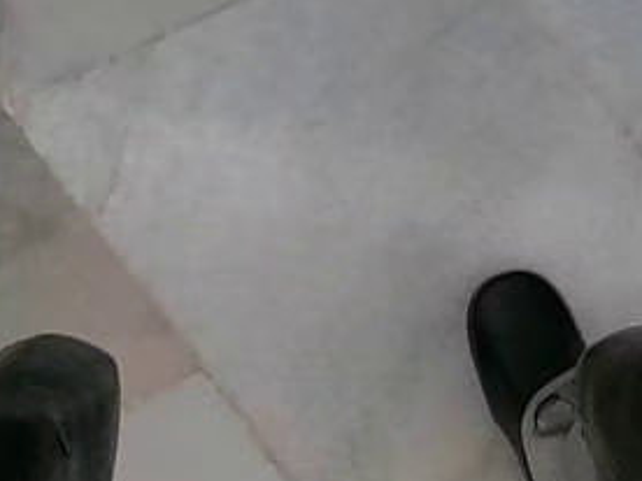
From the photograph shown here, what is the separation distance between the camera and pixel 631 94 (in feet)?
2.055

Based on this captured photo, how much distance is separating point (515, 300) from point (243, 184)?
0.196 m

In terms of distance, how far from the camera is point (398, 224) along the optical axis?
638mm

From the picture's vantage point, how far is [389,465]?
0.638 meters

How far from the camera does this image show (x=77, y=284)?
0.659 meters

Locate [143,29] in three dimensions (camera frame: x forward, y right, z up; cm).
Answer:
(65.3, -12.1, 14.3)

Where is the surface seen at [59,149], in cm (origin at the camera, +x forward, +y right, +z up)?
(66.0, -18.2, 6.2)

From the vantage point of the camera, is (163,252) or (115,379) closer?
(115,379)

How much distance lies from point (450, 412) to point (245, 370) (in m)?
0.142

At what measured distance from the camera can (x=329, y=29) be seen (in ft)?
2.105

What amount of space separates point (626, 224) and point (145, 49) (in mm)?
341

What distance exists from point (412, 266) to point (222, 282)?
0.130 m

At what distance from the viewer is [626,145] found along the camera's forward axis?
62.6 cm

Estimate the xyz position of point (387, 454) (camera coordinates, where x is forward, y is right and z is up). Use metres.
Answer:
(0.638, 0.045, -0.146)

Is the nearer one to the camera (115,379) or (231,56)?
(115,379)

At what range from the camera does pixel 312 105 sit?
0.643m

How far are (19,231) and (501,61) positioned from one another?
0.348m

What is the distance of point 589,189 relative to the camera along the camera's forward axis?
628mm

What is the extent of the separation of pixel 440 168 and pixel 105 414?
0.558 metres

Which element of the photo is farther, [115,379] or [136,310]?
[136,310]

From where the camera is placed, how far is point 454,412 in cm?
63.4
